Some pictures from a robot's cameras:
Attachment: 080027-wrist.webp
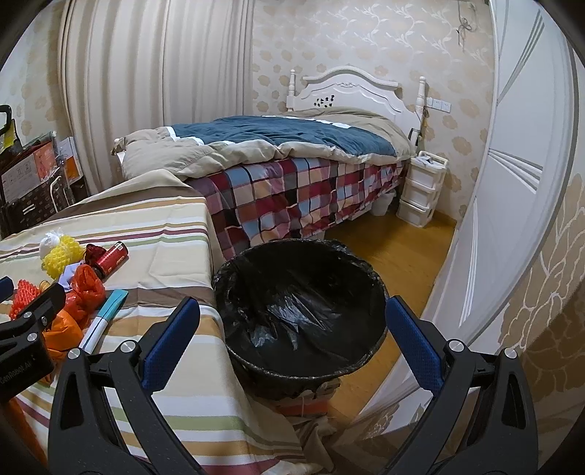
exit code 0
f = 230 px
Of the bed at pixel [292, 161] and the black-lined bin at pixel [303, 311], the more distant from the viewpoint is the bed.
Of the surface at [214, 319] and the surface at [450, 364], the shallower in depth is the surface at [450, 364].
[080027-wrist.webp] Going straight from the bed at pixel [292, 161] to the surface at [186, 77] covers 179.1 cm.
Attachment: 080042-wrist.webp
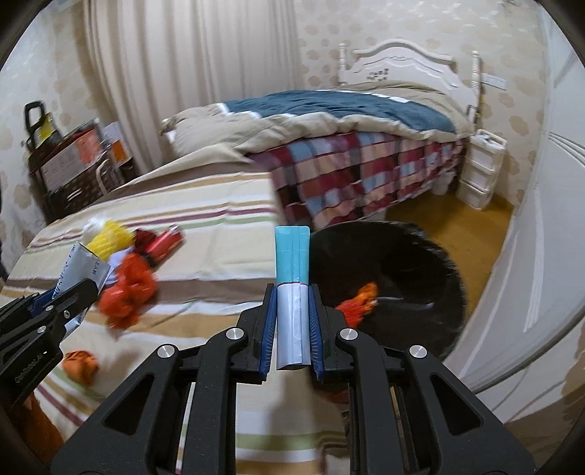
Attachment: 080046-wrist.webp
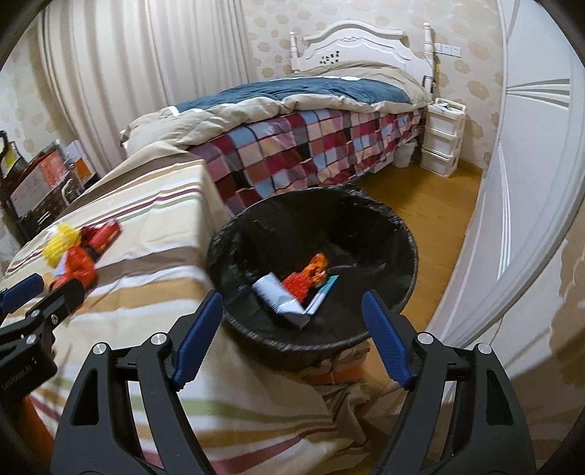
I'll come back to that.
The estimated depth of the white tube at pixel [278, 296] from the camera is 29.9 cm.
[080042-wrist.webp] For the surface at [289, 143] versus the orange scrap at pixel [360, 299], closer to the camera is the orange scrap at pixel [360, 299].
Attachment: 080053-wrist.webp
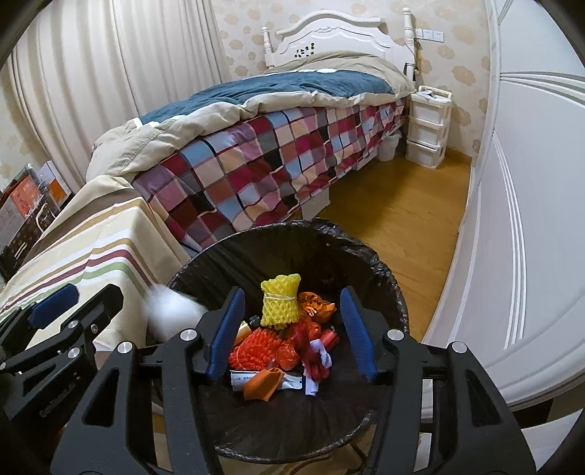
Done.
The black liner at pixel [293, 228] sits 28.7 cm from the camera.
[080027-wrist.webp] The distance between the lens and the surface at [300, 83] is 221.3 cm.
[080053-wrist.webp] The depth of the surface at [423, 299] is 73.5 cm.
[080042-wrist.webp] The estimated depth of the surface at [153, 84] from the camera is 130.3 cm.
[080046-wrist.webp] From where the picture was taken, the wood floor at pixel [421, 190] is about 130.5 cm away.
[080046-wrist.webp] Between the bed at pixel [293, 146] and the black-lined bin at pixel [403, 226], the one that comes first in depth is the black-lined bin.
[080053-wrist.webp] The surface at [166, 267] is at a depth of 28.4 cm.
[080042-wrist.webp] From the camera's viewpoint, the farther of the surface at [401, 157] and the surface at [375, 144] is the surface at [401, 157].
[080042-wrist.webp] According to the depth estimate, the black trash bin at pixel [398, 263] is 37.3 cm from the camera.
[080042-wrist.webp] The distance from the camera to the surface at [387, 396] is 4.8 cm.
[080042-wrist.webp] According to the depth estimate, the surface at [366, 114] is 64.3 cm from the camera.
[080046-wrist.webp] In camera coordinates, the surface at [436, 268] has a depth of 86.1 cm.
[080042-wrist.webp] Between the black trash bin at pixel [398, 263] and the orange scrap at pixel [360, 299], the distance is 9.8 cm.
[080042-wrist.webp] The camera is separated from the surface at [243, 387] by 12.8 cm.
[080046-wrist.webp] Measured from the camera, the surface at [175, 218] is 23.3 cm away.
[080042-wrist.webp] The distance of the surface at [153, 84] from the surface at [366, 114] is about 179.2 cm.
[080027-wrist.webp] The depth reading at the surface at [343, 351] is 28.6 cm.
